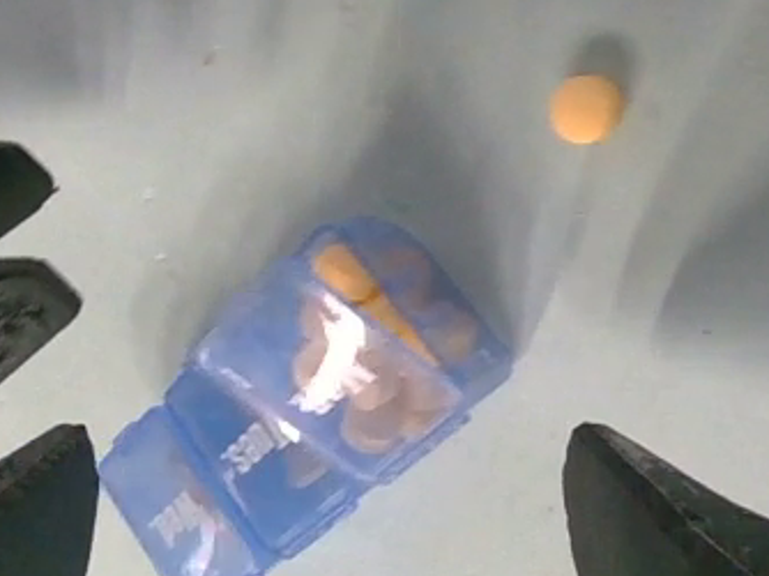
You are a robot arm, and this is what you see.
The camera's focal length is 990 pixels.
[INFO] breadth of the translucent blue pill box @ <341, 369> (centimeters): 4
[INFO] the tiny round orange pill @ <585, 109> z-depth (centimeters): 15
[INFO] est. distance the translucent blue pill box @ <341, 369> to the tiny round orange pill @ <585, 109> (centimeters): 6
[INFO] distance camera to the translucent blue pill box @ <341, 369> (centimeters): 16
